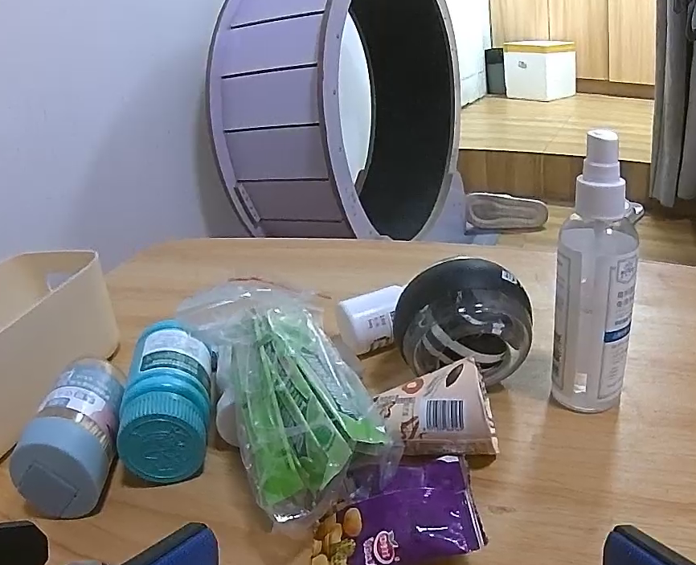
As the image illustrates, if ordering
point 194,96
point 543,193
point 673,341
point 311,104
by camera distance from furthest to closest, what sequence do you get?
1. point 543,193
2. point 194,96
3. point 311,104
4. point 673,341

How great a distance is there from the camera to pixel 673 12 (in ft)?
4.97

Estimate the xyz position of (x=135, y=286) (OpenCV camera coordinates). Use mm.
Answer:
(-192, -1, 521)

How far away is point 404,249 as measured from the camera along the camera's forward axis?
1.637 ft

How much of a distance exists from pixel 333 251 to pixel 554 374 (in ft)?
0.86

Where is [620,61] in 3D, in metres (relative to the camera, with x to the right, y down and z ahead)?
(1.514, -1.342, 3.064)

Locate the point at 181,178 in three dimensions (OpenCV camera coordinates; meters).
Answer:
(-0.379, -0.243, 1.321)

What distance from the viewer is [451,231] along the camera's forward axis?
1759mm

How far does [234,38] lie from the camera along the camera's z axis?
1.16 m

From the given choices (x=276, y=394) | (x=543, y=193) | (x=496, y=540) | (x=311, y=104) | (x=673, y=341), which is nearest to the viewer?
(x=496, y=540)

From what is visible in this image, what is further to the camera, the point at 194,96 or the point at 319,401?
the point at 194,96

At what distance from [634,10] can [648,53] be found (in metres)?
0.26

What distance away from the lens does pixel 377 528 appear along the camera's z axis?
218mm

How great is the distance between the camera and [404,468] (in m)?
0.25

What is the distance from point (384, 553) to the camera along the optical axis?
0.686 ft

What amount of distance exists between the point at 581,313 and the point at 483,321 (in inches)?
1.87

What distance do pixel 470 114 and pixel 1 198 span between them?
2.29 metres

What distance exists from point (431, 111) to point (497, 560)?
1.69 meters

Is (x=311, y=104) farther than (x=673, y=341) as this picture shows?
Yes

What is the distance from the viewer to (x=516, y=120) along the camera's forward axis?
2.59 m

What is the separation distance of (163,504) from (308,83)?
958 millimetres

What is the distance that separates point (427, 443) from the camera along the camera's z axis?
0.25 m

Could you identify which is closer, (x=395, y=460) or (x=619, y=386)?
(x=395, y=460)
